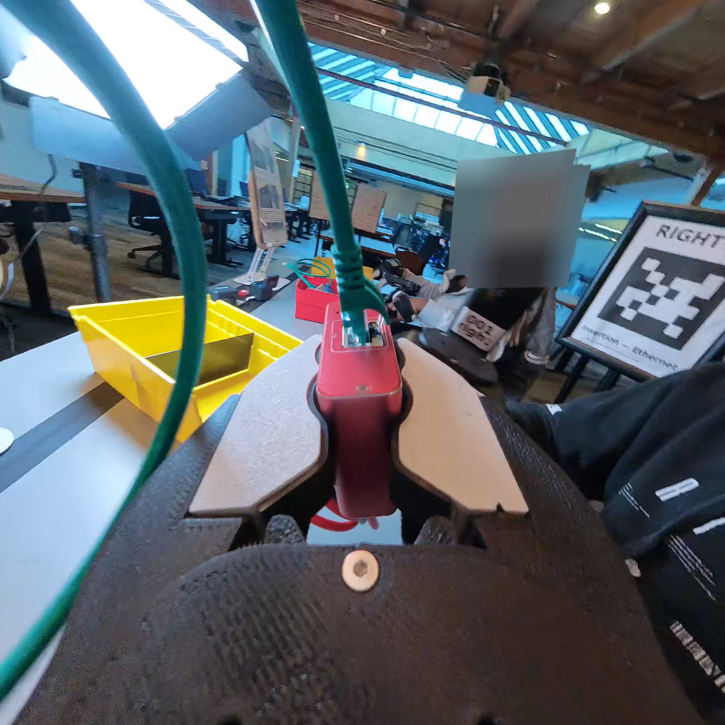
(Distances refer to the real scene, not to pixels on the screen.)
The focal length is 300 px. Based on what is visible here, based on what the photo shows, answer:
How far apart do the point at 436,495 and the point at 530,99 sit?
5.895m

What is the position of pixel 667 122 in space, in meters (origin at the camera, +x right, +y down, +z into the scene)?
(3.978, -3.136, 3.968)

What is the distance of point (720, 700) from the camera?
0.702ft

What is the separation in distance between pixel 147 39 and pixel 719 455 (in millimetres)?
793

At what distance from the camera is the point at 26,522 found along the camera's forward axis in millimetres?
274

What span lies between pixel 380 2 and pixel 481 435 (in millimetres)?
5611

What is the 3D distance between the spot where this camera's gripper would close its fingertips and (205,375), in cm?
44.2

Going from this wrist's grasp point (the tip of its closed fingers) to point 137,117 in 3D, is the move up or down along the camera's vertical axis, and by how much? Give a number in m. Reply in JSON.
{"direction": "up", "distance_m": 0.032}

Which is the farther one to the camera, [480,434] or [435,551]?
[480,434]

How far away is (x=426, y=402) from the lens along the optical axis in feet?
0.300

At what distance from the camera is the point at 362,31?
3977mm

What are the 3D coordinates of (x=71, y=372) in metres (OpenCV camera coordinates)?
(-0.441, 0.015, 0.461)

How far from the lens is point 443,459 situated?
0.073 m

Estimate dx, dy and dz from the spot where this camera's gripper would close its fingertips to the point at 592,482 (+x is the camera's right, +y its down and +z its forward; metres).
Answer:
(0.301, 0.166, 0.254)

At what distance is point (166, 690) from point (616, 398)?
48.4 centimetres

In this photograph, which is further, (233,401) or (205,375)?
(205,375)

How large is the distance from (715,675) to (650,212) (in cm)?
69.1

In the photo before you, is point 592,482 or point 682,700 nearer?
point 682,700

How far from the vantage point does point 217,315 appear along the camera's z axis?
0.586m

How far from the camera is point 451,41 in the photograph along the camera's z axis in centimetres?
392.9

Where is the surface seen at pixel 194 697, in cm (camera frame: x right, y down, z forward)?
(-2.1, 4.2, 3.8)

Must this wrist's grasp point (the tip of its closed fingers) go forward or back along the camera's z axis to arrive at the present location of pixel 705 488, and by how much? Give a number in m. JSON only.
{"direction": "forward", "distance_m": 0.130}

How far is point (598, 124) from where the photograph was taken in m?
4.120

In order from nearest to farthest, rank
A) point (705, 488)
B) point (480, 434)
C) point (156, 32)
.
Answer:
point (480, 434) < point (705, 488) < point (156, 32)

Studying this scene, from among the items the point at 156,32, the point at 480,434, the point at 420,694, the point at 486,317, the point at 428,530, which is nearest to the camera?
the point at 420,694

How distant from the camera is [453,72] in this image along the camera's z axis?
4.085 m

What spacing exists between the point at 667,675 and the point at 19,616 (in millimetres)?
369
